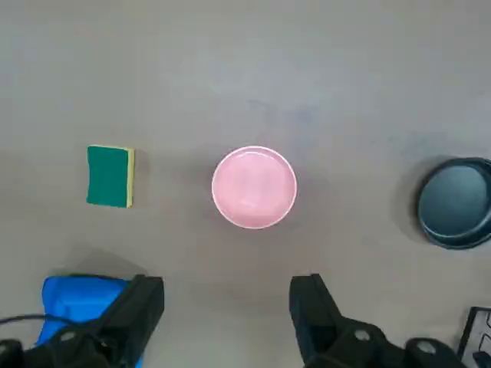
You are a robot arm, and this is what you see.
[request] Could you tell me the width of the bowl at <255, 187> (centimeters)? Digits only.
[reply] 13.5
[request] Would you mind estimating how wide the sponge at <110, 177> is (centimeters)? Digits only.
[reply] 7.4
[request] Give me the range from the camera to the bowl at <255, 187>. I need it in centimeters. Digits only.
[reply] 51.1
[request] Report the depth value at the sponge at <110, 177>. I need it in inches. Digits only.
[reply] 19.7
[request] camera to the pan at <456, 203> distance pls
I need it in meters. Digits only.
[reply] 0.529
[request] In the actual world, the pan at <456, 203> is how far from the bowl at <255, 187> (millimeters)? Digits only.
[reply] 365
